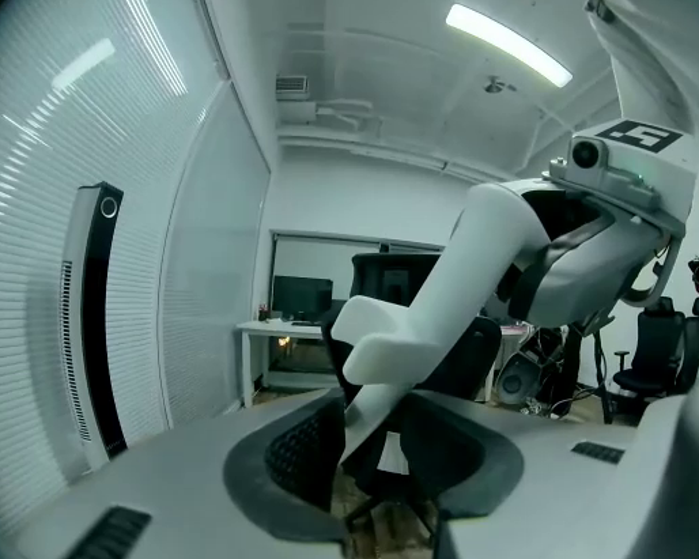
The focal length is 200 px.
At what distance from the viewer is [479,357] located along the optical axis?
454 millimetres

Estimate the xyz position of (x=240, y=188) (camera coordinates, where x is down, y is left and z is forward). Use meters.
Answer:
(-0.748, 0.906, 1.552)

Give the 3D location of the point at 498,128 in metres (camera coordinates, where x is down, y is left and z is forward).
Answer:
(-2.147, -1.986, 2.066)

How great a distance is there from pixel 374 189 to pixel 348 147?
601 millimetres

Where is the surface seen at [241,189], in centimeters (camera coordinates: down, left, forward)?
(-74.4, 90.3, 157.2)

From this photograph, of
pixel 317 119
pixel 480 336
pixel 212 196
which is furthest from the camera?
pixel 317 119

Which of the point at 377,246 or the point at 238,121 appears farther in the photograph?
the point at 377,246

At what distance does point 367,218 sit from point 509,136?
245.8 cm

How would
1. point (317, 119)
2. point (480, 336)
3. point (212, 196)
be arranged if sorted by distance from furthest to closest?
point (317, 119) → point (212, 196) → point (480, 336)

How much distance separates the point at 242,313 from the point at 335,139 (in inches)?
82.43

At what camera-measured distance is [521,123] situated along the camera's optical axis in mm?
1845

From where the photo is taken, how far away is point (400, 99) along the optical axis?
2026 millimetres

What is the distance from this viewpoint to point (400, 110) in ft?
7.074

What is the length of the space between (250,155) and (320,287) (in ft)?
4.569

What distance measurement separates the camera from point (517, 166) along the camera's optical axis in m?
2.315

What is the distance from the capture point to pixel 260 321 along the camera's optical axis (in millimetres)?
1951

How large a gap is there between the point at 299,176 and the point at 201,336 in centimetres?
209.7

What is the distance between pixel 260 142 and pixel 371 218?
1464 mm

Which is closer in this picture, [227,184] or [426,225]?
[227,184]

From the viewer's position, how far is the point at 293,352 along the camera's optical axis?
2.754 m

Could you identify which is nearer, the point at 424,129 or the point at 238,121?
the point at 238,121

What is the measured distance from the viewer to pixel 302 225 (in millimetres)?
2404

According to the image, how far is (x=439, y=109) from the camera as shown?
2.044 metres
